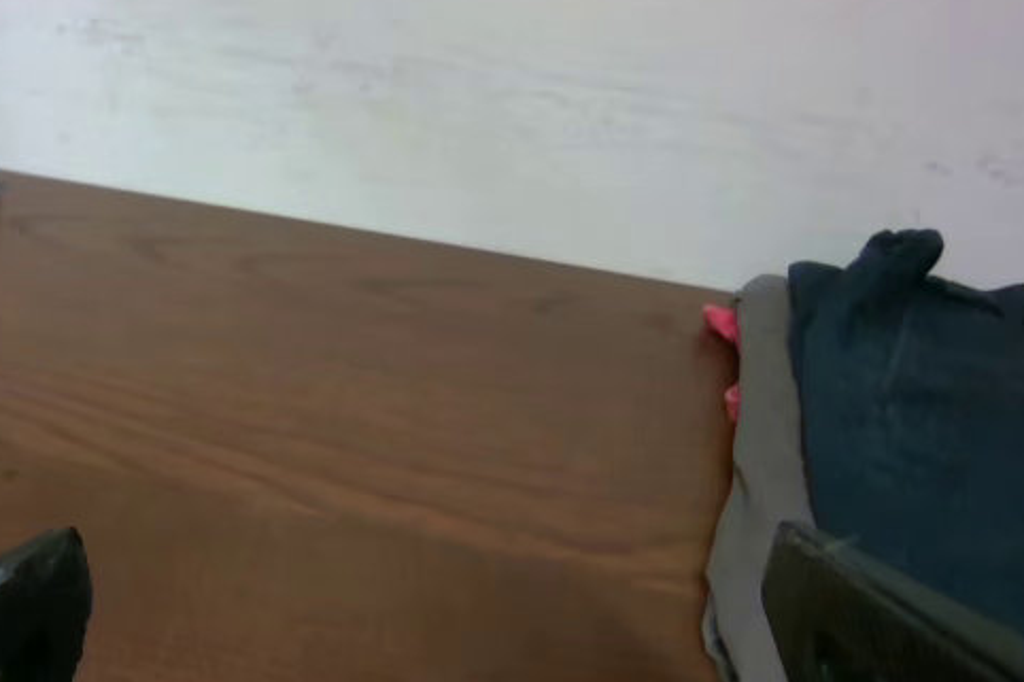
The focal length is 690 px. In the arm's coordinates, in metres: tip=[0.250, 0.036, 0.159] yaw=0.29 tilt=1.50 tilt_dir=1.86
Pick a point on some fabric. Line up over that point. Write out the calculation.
Fabric: pixel (770, 500)
Spot straight below the gripper: below the picture
Error right in the picture ≈ 0.174 m
Error up in the picture ≈ 0.182 m
Picture right, in the arm's axes = (cos(yaw), sin(yaw)) = (cos(0.29), sin(0.29)) = (0.958, 0.286)
Picture up, in the arm's axes = (-sin(yaw), cos(yaw)) = (-0.286, 0.958)
Move = error right × picture right + error up × picture up = 0.174 × (0.958, 0.286) + 0.182 × (-0.286, 0.958) = (0.115, 0.224) m
New position = tip + move = (0.250, 0.036) + (0.115, 0.224) = (0.365, 0.260) m
Distance to move = √(0.115² + 0.224²) = 0.252 m
Lined up before moving (within 0.02 m)? 0.252 ≥ 0.02, so no
